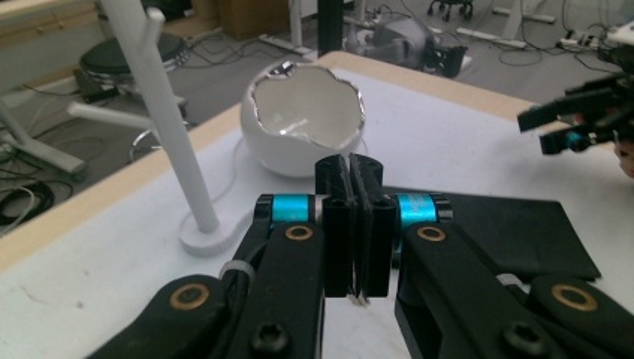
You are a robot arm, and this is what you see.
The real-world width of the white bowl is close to 129 millimetres.
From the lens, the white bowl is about 389 millimetres away.
